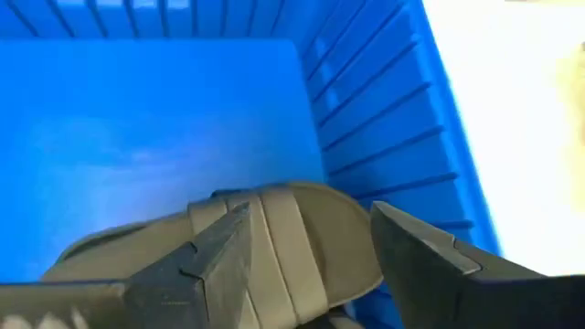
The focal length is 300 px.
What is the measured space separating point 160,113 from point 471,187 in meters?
0.293

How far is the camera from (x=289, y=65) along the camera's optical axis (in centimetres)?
37.4

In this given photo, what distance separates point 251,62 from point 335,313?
285mm

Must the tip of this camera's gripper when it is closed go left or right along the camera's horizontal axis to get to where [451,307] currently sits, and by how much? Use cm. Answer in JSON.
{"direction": "right", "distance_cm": 2.4}

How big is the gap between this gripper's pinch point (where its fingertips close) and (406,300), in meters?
0.040

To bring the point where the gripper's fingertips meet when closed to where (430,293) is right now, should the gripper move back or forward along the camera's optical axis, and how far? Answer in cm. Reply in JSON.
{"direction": "back", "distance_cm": 3.8}

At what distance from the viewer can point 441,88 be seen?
196mm

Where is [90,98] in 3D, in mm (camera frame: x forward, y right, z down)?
(304, -205, -66)

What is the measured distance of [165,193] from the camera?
30.0 centimetres

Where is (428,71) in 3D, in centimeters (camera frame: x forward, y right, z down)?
(20.2, 9.4, -6.2)

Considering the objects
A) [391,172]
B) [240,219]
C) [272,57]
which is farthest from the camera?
[272,57]

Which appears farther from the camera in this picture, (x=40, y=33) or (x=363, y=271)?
(x=40, y=33)

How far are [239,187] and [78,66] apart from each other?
210mm

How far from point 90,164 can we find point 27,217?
0.066 meters

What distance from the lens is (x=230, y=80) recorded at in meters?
0.350

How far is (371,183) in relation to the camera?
0.273 meters

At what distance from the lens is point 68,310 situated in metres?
0.035

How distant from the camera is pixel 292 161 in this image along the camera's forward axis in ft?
1.141

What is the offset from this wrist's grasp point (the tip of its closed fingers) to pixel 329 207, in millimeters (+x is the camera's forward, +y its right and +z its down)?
(118, 19, 16)

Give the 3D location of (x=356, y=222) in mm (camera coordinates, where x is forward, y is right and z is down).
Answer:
(229, 50, 46)

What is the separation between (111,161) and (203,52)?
0.158 m

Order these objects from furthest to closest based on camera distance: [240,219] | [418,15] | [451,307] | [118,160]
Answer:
1. [118,160]
2. [418,15]
3. [240,219]
4. [451,307]

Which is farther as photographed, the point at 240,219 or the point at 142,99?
the point at 142,99

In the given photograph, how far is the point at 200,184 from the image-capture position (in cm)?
31.2

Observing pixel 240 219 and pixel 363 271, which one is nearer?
pixel 240 219

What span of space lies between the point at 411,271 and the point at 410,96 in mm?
168

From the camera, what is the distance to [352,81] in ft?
0.929
